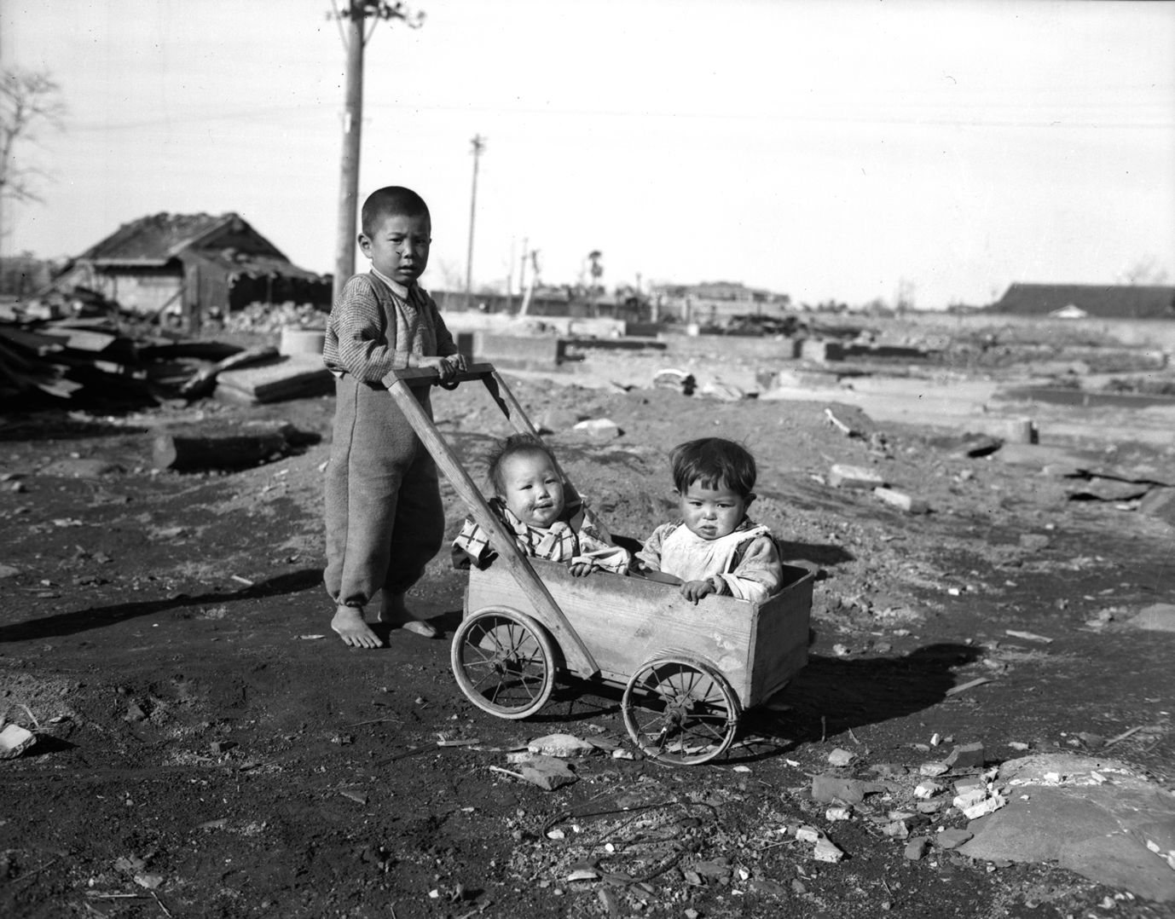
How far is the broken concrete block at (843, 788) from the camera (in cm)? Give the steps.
Endpoints: (811, 782), (885, 791)
Actual size ≈ 25.8 cm
Size in the image = √((885 - 811)² + (791 - 782)²) = 75 px
Focal length ≈ 1050 px
Distance from the camera = focal length · actual size / size in the image = 1050 · 25.8 / 75 = 361.2 cm
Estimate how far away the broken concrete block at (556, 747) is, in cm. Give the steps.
Endpoints: (526, 747), (594, 747)
Actual size ≈ 25.3 cm
Size in the image = 594 - 526 = 68 px
Distance from the camera = focal length · actual size / size in the image = 1050 · 25.3 / 68 = 390.7 cm
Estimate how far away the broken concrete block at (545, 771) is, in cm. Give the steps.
Endpoints: (519, 766), (577, 780)
Actual size ≈ 20.9 cm
Size in the image = √((577 - 519)² + (780 - 766)²) = 60 px
Distance from the camera = focal length · actual size / size in the image = 1050 · 20.9 / 60 = 365.8 cm
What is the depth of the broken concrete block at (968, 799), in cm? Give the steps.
Endpoints: (953, 804), (986, 787)
Actual size ≈ 12.5 cm
Size in the image = √((986 - 953)² + (804 - 787)²) = 37 px
Distance from the camera = focal length · actual size / size in the image = 1050 · 12.5 / 37 = 354.7 cm
